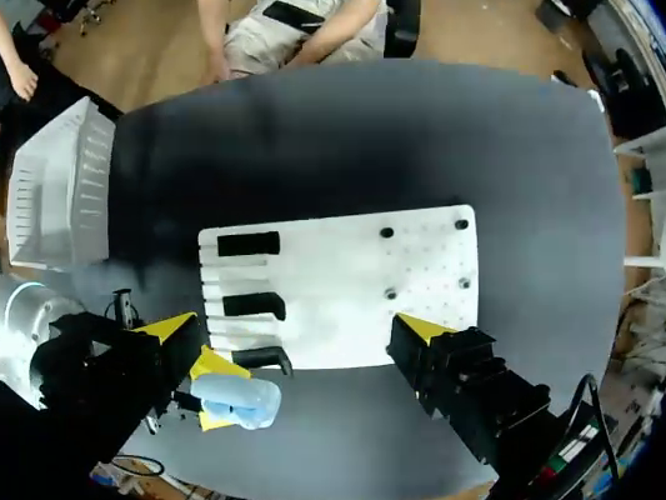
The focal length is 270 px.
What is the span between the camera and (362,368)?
0.880ft

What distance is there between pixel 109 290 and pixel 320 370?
31.7 cm

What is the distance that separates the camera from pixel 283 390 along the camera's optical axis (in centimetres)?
27.5

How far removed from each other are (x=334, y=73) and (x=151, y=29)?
1.86 m

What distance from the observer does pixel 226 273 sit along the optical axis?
263mm

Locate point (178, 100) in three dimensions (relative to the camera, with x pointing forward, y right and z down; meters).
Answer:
(0.267, -0.203, -0.198)

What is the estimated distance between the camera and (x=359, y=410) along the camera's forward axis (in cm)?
27.2

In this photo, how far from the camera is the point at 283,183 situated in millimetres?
264

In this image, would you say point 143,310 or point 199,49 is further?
point 199,49

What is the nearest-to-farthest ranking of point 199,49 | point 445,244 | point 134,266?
1. point 445,244
2. point 134,266
3. point 199,49

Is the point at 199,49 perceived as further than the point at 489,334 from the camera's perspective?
Yes

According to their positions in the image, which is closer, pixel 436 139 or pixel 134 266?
pixel 436 139

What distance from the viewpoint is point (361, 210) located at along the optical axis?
262 millimetres

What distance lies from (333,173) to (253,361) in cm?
21.1

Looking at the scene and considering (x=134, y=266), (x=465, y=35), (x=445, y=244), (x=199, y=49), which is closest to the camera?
(x=445, y=244)

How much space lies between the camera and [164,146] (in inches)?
10.61

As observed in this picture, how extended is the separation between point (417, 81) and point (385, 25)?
476mm

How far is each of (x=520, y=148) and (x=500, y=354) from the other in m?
0.25

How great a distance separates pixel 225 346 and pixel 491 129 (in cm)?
40.0

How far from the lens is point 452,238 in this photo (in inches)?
9.87

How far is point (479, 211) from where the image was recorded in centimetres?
25.5

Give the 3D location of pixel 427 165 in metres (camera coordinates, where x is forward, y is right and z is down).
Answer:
(0.256, 0.102, -0.086)

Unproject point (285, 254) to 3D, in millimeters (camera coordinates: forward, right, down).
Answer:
(260, -47, 5)
